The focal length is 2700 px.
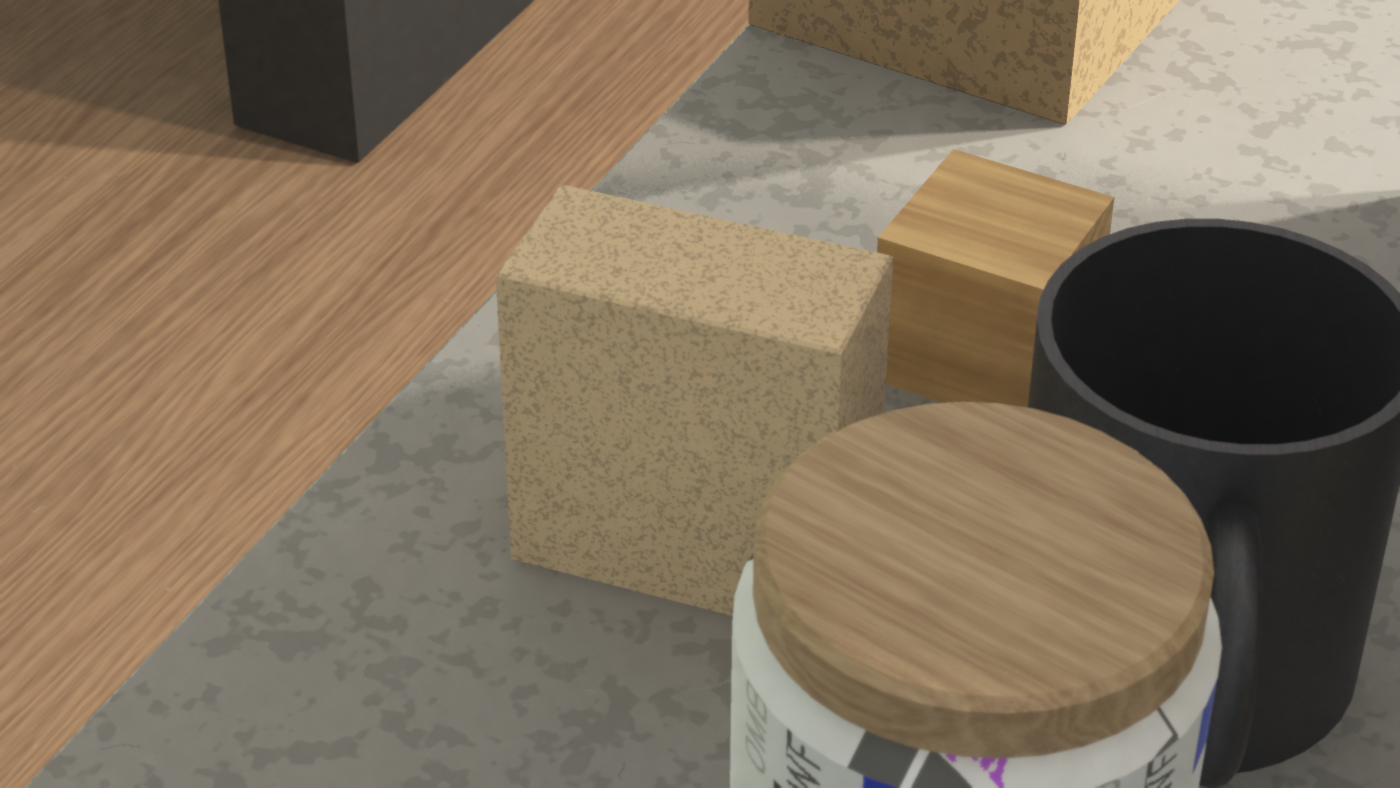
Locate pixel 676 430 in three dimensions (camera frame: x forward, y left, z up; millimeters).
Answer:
(605, 5, -8)

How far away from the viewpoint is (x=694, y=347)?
588mm

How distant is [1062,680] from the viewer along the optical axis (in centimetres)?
45.7

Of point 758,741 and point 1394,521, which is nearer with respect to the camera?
point 758,741

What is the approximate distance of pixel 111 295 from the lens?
1.774 metres

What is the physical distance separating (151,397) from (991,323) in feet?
3.609

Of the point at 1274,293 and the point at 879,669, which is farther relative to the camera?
the point at 1274,293

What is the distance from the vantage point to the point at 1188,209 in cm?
76.4

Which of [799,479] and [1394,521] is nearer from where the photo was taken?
[799,479]

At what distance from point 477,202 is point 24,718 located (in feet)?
1.759

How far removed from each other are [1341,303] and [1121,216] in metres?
0.172

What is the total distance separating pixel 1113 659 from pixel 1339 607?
5.21 inches

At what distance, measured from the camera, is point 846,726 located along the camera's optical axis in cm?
47.0

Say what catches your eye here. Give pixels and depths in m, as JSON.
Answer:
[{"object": "block", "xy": [979, 275], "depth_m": 0.667}, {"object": "mug", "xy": [1247, 377], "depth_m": 0.622}]

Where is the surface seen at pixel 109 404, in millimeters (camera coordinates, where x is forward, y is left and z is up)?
(1686, 368, -7)

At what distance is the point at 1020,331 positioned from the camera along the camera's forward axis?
2.200 feet

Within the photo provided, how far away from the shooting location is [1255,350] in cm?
61.6

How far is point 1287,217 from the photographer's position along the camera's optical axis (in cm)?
76.2
